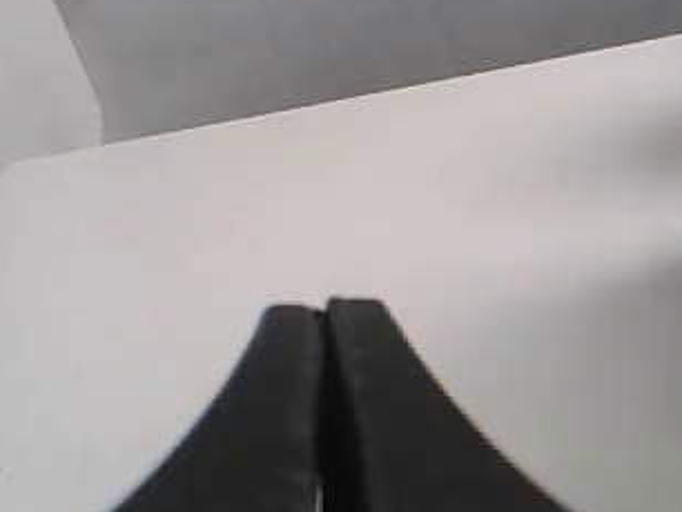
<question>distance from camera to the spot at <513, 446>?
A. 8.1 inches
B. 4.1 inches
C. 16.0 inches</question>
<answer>C. 16.0 inches</answer>
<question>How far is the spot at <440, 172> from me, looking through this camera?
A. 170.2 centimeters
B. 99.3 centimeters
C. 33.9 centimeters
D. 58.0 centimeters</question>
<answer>D. 58.0 centimeters</answer>
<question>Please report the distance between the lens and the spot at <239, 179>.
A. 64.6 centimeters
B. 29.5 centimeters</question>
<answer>A. 64.6 centimeters</answer>
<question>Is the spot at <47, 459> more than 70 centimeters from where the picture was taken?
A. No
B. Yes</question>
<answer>A. No</answer>
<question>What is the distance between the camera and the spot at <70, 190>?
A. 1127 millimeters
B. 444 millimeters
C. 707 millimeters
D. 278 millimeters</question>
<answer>C. 707 millimeters</answer>
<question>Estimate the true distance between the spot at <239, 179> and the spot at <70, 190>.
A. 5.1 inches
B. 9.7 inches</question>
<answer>A. 5.1 inches</answer>
